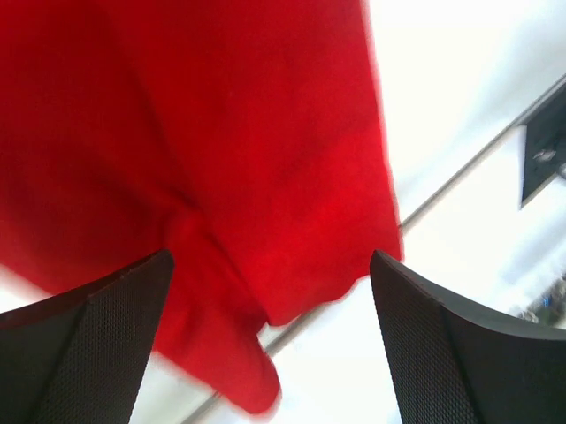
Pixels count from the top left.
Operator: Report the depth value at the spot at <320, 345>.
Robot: Around 31.5 cm.
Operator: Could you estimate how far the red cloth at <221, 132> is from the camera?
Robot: Maybe 16.3 cm.
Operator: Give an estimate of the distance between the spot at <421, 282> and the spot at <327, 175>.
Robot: roughly 11.4 cm
